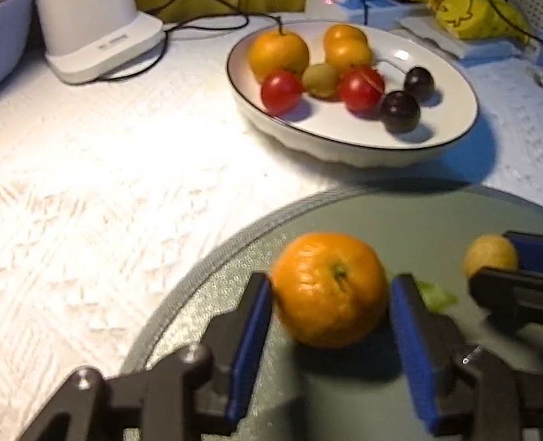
Camera-to-desk at column 57, row 189 range?

187 mm

Judging from the image, how far is the desk at column 57, row 189 from the surface at column 478, row 395?

213 mm

What is the distance between the camera and the surface at column 295, row 327?

123 mm

